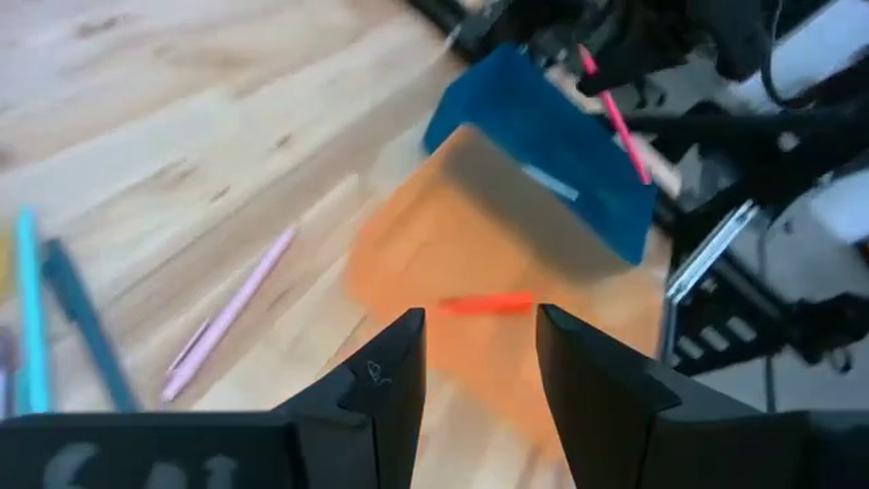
Question: Move the jaws to point at the pink pen at (212, 330): how far each way? (Unit: meters)
Answer: left 0.150, down 0.084

Question: to reach the pink pencil at (592, 65) do the jaws go right?
Answer: yes

